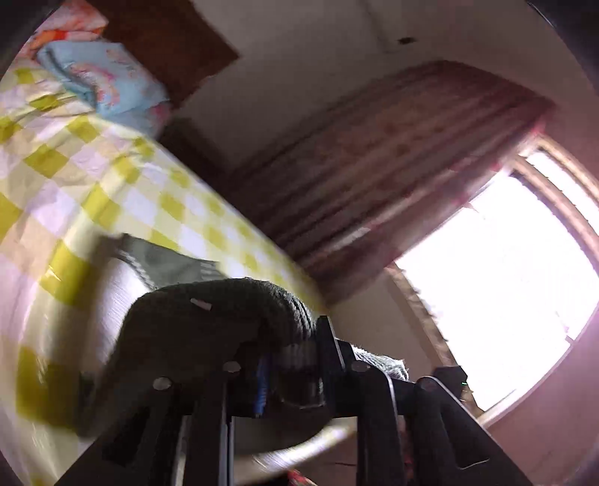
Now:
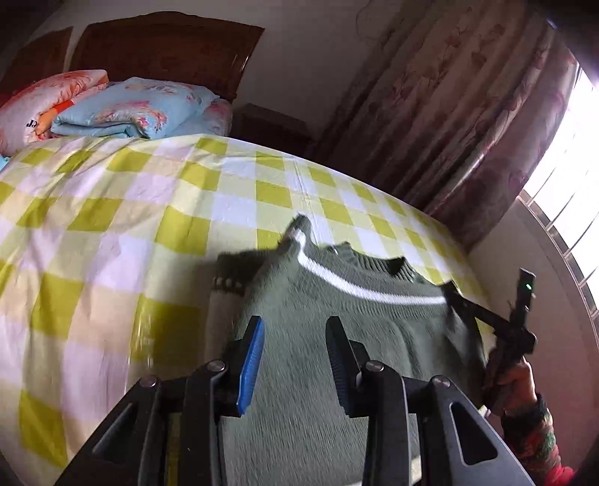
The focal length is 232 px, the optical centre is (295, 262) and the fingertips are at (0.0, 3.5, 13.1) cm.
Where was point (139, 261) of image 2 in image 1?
[65, 214]
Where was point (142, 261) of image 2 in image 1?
[67, 216]
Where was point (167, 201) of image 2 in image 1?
[98, 178]
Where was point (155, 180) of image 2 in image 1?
[95, 156]
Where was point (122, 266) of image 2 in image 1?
[53, 212]
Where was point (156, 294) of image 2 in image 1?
[69, 244]
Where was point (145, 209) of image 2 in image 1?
[82, 176]
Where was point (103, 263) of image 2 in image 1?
[41, 202]
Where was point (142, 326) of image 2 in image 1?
[54, 264]
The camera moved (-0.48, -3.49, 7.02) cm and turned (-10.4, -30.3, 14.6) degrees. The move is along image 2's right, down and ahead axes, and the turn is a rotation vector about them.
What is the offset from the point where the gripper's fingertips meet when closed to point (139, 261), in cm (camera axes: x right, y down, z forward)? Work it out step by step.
Same point in image 1: (65, 214)
Lens distortion: too large to triangulate
Depth ≈ 17.3 cm
Right of the camera ≈ -14.0 cm
Down from the camera ≈ 0.0 cm
Offset = (right, down, depth) − fingertips = (-14.0, 0.0, 17.3) − (0.0, 3.5, 13.1) = (-14.0, -3.5, 4.2) cm
Between the fingers? no
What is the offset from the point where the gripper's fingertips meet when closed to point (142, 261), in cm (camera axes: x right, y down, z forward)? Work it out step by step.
Same point in image 1: (67, 216)
Lens distortion: too large to triangulate
Depth ≈ 17.5 cm
Right of the camera ≈ -13.7 cm
Down from the camera ≈ 0.0 cm
Offset = (right, down, depth) − fingertips = (-13.7, 0.0, 17.5) − (0.0, 3.5, 13.1) = (-13.7, -3.5, 4.4) cm
Between the fingers? no
